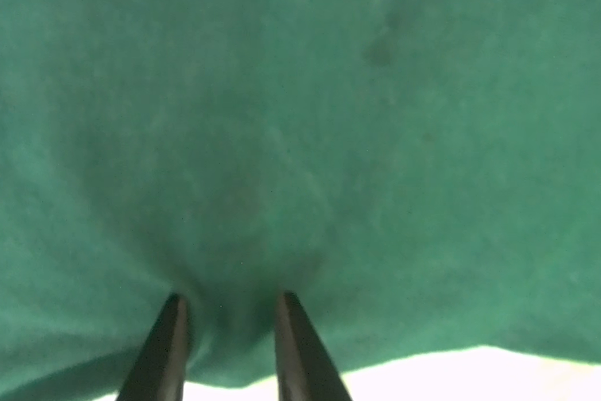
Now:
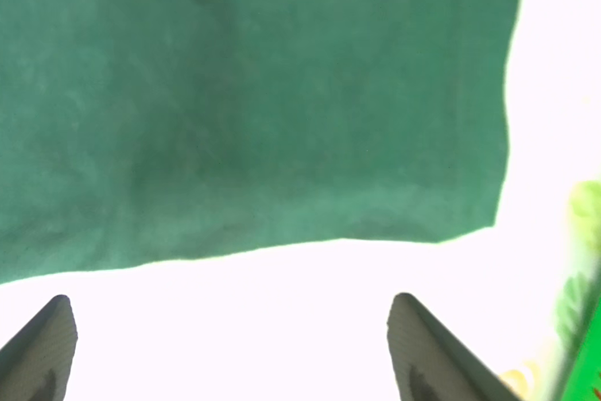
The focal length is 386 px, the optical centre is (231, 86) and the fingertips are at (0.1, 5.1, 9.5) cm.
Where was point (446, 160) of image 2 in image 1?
out of view
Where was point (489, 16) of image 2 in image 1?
out of view
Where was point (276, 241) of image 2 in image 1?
[412, 352]
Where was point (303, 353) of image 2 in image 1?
out of view
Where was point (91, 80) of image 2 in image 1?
[216, 158]
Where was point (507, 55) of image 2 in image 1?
out of view
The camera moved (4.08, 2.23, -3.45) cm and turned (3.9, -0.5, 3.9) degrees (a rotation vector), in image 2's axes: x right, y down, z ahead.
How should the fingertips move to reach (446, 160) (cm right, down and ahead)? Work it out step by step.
Same point in image 1: out of view, so can't triangulate
Depth ≈ 14.3 cm
Right of the camera ≈ 8.0 cm
Down from the camera ≈ 2.5 cm
Offset = (right, down, depth) - fingertips = (8.0, 2.5, 14.3) - (0.1, 5.1, 9.5) = (7.9, -2.6, 4.8) cm
Between the fingers? no
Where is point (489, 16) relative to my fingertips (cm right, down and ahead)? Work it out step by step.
Same point in image 1: out of view, so can't triangulate
Depth ≈ 13.4 cm
Right of the camera = (x - centre x) × depth / focal length = (489 - 231) × 13.4 / 386 = 9.0 cm
Down from the camera = (y - centre y) × depth / focal length = (16 - 86) × 13.4 / 386 = -2.4 cm
Offset = (right, down, depth) - fingertips = (9.0, -2.4, 13.4) - (0.1, 5.1, 9.5) = (8.9, -7.5, 3.9) cm
Between the fingers? no
